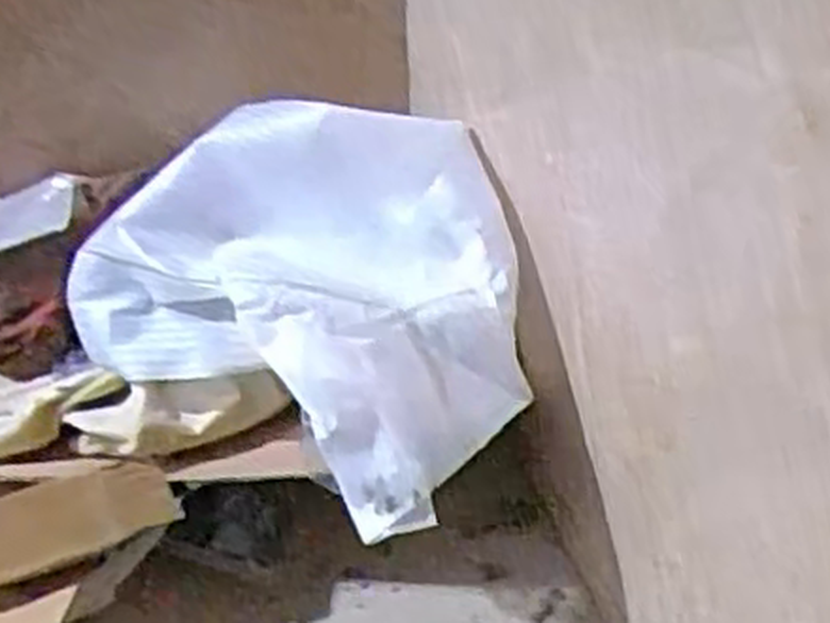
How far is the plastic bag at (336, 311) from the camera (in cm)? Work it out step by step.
Edge pixels: (163, 167), (525, 409)
Physical size ≈ 33.0 cm
Apparent size = √((525 − 163)² + (409 − 167)²) = 435 px
Focal length ≈ 1160 px
Distance from the camera = focal length × physical size / apparent size = 1160 × 33.0 / 435 = 88.0 cm
